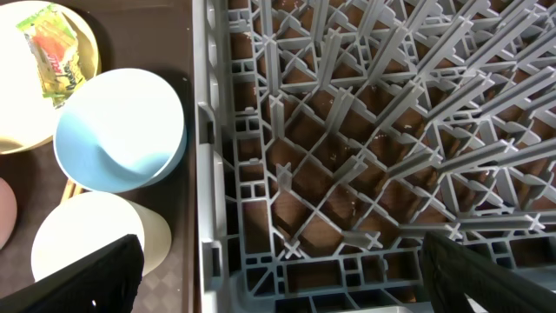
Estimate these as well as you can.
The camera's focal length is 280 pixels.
- closest to cam between the dishwasher rack @ (365, 130) and the spot at pixel (55, 276)?
= spot at pixel (55, 276)
- Which is the closer of the two, the spot at pixel (37, 273) or the spot at pixel (245, 229)?
= spot at pixel (37, 273)
- Is the gap between the camera and the spot at pixel (258, 220) smaller than 10 centimeters?
= no
- how far is the spot at pixel (37, 273) from the dishwasher rack @ (365, 130) in real life
In centimeters, please. Number only.
= 29.0
- What's the distance between the spot at pixel (258, 220) and the spot at pixel (261, 100), in centimeters? Number only.
= 12.0
- So how far away from us is the spot at pixel (261, 100) in this picture, in centimeters? Number only.
= 29.1
- Quick check: how far is the spot at pixel (378, 33) from the spot at pixel (245, 229), in centimeters? Number only.
= 24.9
- What's the distance from my viewpoint to the spot at pixel (378, 33), in centimeters? Number only.
= 30.6
